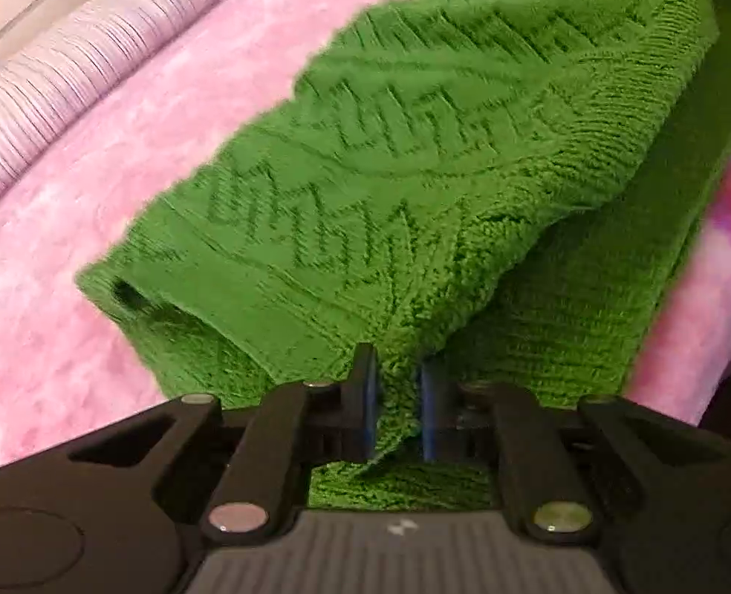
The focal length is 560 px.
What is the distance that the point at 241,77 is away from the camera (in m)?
0.538

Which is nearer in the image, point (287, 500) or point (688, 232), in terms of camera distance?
point (287, 500)

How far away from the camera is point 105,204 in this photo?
1.597 ft

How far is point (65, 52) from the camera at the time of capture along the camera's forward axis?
0.772m

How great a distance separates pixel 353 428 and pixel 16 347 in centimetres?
41.3

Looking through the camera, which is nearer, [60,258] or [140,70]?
[60,258]

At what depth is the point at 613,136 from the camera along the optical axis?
0.558ft

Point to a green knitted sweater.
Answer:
(434,152)

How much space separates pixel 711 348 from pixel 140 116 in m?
0.645

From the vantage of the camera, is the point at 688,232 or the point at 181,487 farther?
the point at 688,232

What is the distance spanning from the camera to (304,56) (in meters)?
0.493

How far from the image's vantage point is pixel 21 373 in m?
0.361

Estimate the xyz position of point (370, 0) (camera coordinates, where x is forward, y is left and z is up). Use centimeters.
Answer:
(52.2, -0.1, 30.8)

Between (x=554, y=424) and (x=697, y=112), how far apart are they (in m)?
0.175

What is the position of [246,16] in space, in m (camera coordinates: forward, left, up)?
(0.690, 0.173, 0.384)

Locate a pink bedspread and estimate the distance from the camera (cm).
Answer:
[114,138], 61.5 cm

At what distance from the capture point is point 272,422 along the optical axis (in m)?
0.089

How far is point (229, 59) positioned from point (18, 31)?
1617mm

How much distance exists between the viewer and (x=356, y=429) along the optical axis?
9.9 cm
